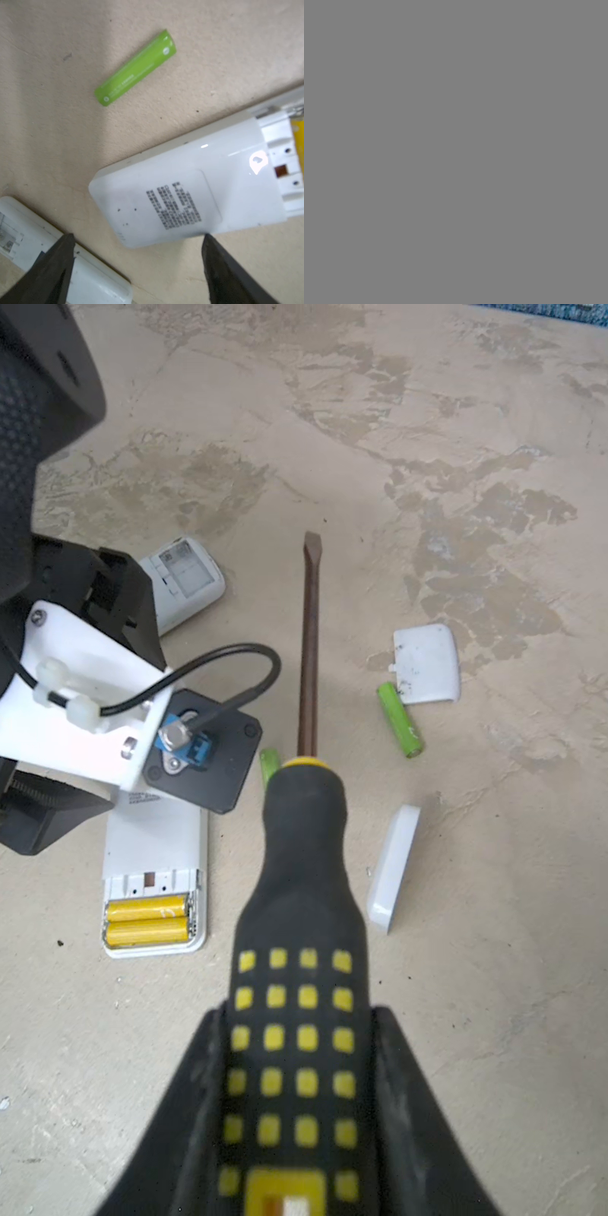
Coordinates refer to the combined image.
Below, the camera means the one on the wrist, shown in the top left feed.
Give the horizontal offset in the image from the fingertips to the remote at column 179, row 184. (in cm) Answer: right: 2.2
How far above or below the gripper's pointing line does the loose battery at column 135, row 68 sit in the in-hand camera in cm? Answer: up: 8.3
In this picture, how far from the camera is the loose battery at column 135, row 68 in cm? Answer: 7.7
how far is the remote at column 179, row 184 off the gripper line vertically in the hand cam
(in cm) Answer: up: 3.4
